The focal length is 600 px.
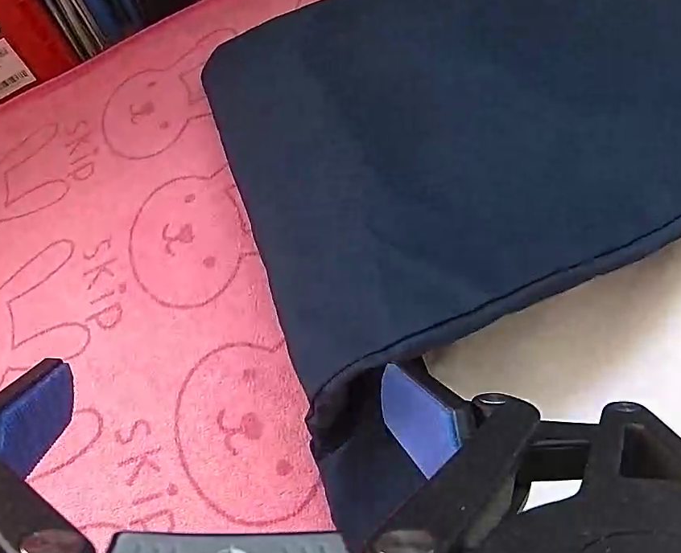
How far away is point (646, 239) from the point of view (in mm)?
195

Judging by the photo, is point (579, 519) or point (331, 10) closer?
point (579, 519)

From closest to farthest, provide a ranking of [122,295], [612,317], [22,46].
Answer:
1. [612,317]
2. [122,295]
3. [22,46]

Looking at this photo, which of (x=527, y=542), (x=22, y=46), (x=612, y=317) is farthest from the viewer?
(x=22, y=46)

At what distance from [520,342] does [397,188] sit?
0.076 metres

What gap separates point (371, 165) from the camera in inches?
9.33

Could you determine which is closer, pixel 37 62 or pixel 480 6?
pixel 480 6

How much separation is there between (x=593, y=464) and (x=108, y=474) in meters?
0.205

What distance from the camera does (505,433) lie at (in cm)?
9.4

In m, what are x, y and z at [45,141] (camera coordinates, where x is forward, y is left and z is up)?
(0.340, 0.186, 0.085)

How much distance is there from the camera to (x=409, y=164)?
0.233m

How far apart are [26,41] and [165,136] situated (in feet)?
0.424

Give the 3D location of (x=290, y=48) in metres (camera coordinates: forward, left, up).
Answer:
(0.283, 0.022, 0.113)

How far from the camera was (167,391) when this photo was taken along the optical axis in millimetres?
243

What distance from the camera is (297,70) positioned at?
27.5 centimetres

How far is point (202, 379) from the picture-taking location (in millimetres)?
243

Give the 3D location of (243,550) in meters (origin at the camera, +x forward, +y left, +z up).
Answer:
(0.062, 0.010, -0.031)

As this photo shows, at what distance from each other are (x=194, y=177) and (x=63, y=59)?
0.155m

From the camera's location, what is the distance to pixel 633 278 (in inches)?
8.74

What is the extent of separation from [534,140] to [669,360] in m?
0.101

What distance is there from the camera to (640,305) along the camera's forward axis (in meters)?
0.216

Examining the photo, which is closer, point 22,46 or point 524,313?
point 524,313
